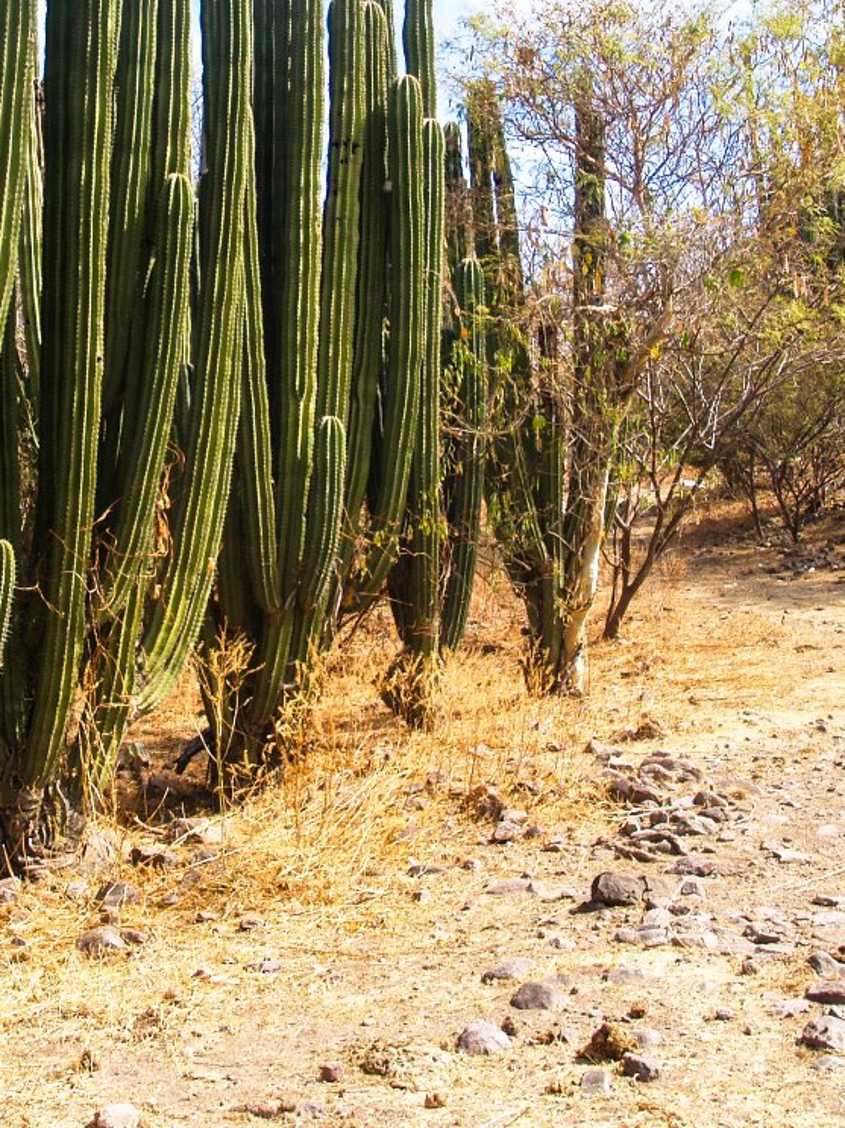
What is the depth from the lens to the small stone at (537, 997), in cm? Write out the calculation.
Edges: (510, 999), (566, 998)
Physical size across the line of sight ~ 15.0 cm
Size in pixels = sqrt((566 - 510)**2 + (999 - 998)**2) = 56 px
Focal length ~ 1450 px
Distance = focal length * physical size / size in pixels = 1450 * 15.0 / 56 = 388.4 cm
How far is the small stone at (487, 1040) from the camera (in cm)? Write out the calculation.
Edges: (455, 1040), (511, 1040)
Physical size across the line of sight ~ 13.8 cm
Size in pixels = 511 - 455 = 56 px
Distance = focal length * physical size / size in pixels = 1450 * 13.8 / 56 = 357.3 cm
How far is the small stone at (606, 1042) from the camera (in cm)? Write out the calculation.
Edges: (581, 1049), (634, 1049)
Physical size across the line of sight ~ 12.8 cm
Size in pixels = 634 - 581 = 53 px
Distance = focal length * physical size / size in pixels = 1450 * 12.8 / 53 = 350.2 cm
